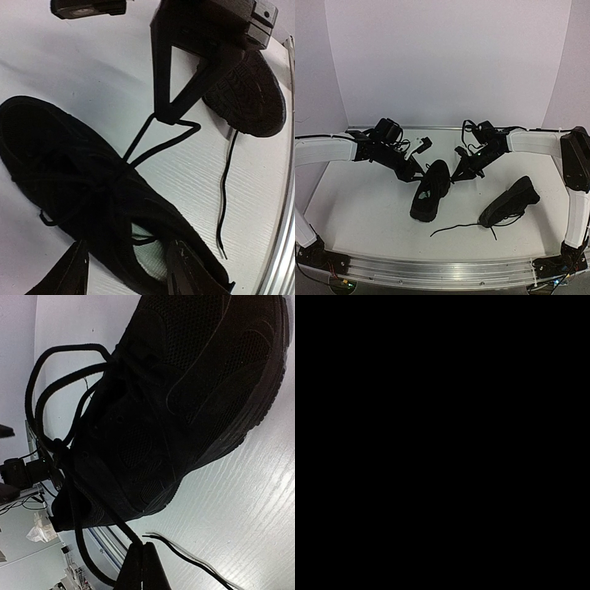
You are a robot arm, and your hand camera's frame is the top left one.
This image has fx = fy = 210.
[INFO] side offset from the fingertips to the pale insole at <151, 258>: 2.4cm right
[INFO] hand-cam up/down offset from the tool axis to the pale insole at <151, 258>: 12.6cm down
